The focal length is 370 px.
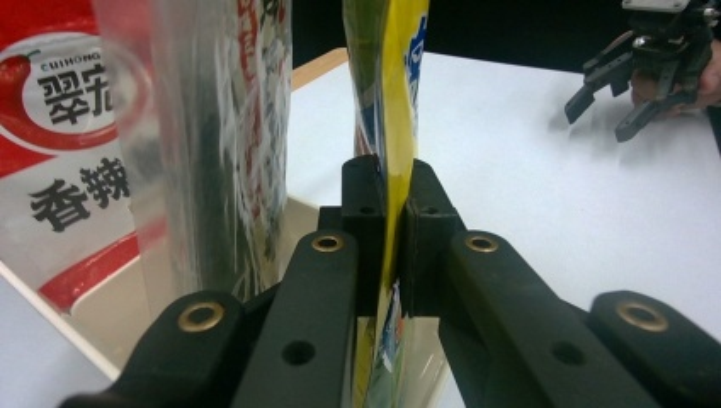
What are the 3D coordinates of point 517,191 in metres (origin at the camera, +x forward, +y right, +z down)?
(0.354, 0.151, -0.012)

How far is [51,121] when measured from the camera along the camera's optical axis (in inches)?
8.01

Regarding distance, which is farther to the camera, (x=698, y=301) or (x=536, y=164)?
(x=536, y=164)

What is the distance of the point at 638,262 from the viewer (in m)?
0.279

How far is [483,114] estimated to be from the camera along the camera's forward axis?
0.487 metres

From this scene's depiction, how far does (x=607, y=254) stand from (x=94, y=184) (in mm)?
363

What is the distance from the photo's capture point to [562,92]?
543 millimetres

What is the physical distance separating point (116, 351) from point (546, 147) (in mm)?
433

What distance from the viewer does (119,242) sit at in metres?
0.230

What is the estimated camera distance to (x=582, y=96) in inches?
16.31

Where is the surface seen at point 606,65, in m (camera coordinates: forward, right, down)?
(0.421, 0.282, -0.160)

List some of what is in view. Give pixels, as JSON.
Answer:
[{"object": "thin yellow pouch", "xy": [400, 84]}, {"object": "clear bag", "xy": [213, 128]}]

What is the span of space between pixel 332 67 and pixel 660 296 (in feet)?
1.901

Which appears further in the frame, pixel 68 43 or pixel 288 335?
pixel 68 43

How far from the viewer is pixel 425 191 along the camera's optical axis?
0.297 feet

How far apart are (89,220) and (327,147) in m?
0.254

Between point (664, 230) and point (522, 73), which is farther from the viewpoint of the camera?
point (522, 73)

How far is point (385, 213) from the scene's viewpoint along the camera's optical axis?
84 mm
